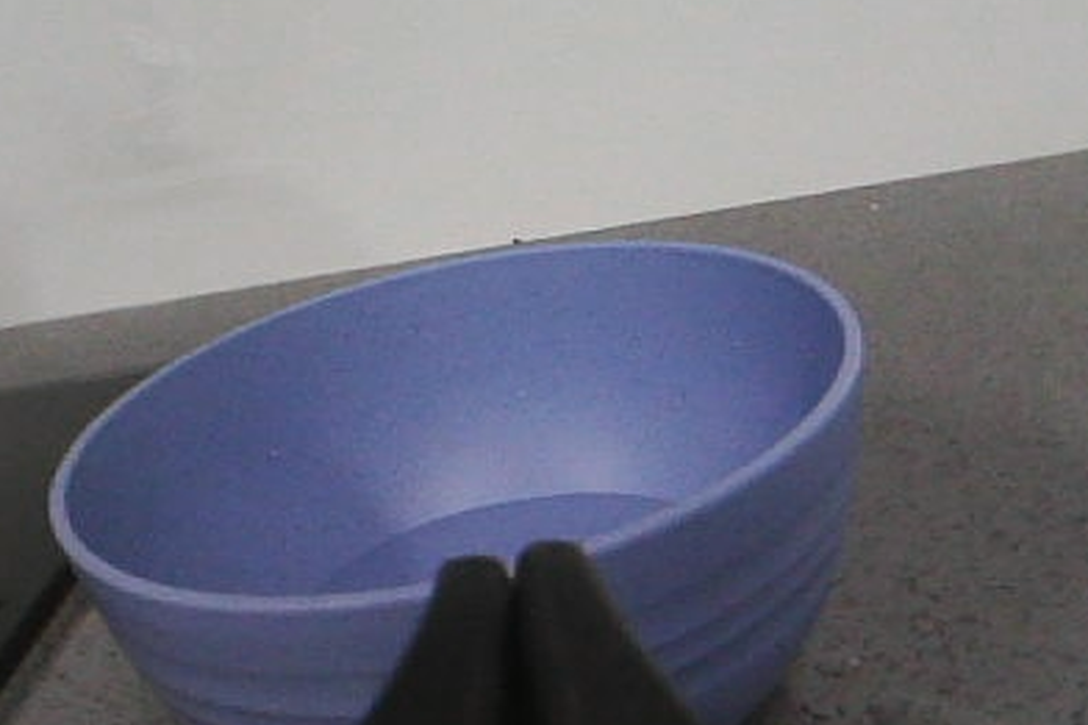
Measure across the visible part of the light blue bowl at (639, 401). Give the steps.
Real span ~ 12.3 cm
Edge pixels: (77, 564), (853, 458)
Span in pixels = sqrt((853 - 77)**2 + (564 - 458)**2) = 783 px
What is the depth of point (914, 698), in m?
0.257
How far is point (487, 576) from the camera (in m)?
0.107
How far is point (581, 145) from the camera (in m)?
0.583
